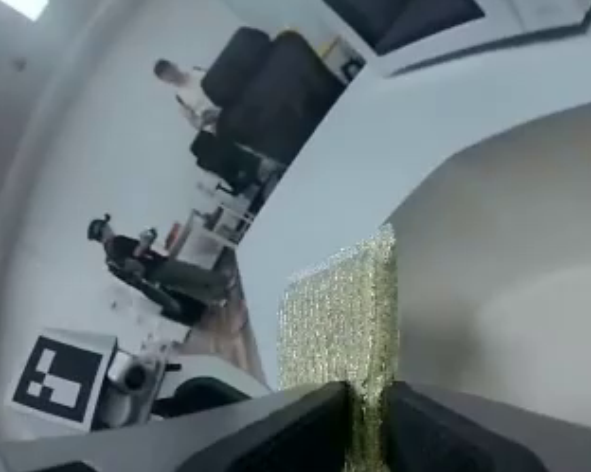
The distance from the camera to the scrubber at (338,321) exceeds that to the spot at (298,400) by 23 mm.
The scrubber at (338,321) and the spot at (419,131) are 360 mm apart.
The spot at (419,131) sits 376 mm from the camera.
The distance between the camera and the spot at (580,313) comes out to 121 mm.
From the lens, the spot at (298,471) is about 76 mm away.
